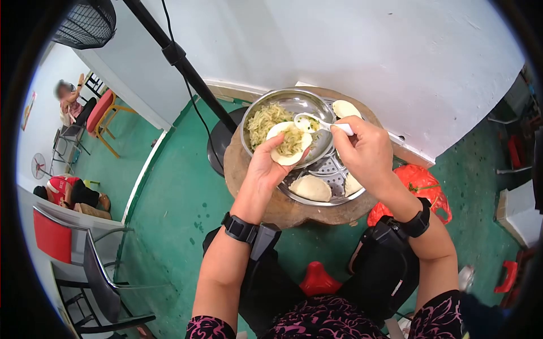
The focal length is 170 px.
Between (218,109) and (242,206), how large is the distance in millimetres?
451

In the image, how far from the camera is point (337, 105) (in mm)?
429

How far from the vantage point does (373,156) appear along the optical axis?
0.601 feet

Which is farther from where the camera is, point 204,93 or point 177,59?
point 204,93

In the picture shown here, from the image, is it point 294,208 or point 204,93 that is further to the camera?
point 204,93

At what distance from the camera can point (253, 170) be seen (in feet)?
0.948

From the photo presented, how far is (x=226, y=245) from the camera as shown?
26.6cm

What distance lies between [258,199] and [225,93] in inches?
33.61

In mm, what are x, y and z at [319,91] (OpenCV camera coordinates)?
(109, -238, 473)

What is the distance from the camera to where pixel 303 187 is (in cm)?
37.0

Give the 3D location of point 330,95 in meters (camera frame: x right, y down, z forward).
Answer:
(0.140, -0.223, 0.469)

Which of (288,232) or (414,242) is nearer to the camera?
(414,242)

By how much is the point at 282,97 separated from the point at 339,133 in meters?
0.312

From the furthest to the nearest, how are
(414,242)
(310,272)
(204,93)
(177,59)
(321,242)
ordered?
(321,242) > (310,272) > (204,93) > (177,59) > (414,242)

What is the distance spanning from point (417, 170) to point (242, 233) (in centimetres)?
80.4

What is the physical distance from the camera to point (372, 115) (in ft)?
1.405

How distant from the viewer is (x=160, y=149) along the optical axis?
965 millimetres

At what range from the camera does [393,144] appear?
2.103 feet

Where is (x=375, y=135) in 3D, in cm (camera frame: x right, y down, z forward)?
(10.7, -4.0, 17.6)

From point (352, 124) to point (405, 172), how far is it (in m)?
0.661

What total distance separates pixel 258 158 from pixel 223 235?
0.481 feet

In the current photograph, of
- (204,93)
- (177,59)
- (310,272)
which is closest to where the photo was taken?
(177,59)

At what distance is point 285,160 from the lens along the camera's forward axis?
31.7cm
